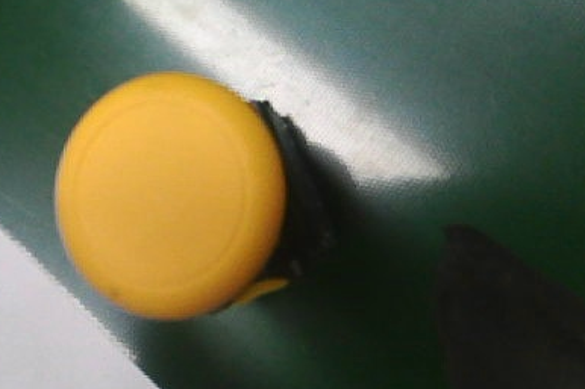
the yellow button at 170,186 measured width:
3.8 cm.
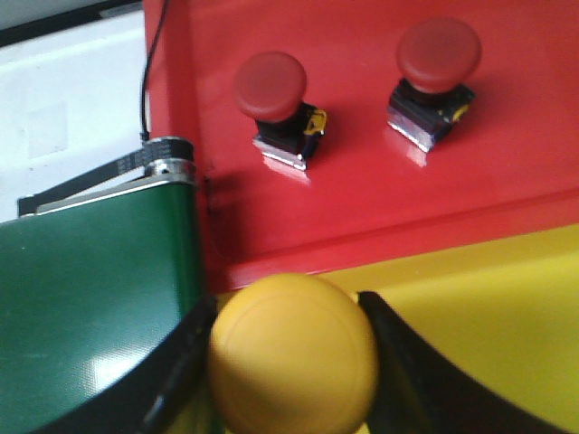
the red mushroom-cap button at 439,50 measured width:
3.7 cm.
